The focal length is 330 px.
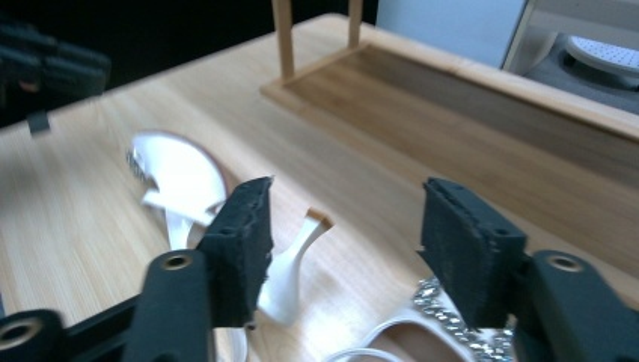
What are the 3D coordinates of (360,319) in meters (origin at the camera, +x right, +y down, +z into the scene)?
(0.029, 0.096, 0.226)

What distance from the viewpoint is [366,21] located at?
4.912 feet

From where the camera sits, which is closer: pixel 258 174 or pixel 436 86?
pixel 258 174

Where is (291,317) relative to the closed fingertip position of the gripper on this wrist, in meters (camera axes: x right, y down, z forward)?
(-0.027, 0.085, 0.107)

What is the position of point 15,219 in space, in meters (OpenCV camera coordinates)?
(-0.277, 0.035, 0.297)

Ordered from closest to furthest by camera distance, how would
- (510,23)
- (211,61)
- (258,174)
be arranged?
(258,174) < (211,61) < (510,23)

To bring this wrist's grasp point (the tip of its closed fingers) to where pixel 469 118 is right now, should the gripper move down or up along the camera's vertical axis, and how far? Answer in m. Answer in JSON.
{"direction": "up", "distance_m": 0.079}

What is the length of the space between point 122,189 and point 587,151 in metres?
0.469

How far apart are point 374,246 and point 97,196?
0.267 m

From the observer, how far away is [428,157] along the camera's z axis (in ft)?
1.098

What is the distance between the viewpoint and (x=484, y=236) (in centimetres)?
7.2

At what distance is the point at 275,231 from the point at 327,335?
0.317ft

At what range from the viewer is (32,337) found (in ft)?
0.173

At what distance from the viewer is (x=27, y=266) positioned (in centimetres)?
26.2

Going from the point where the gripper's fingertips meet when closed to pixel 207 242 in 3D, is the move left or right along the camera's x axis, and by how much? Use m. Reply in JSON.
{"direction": "left", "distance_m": 0.033}

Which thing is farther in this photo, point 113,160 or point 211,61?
point 211,61

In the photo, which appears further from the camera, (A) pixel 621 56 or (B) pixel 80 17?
(A) pixel 621 56

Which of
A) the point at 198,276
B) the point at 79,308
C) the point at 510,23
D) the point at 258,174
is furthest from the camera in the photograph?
the point at 510,23

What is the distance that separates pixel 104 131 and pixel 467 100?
44.4 centimetres

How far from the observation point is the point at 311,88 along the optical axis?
435 millimetres

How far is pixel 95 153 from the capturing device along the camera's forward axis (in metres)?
0.363

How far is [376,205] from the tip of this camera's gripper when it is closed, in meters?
0.190

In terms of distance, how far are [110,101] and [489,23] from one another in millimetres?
1374

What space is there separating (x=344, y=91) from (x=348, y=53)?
10.7 centimetres

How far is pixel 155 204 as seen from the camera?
224 millimetres

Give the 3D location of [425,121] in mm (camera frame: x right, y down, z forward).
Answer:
(123, -68, 377)

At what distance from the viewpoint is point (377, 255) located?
261 millimetres
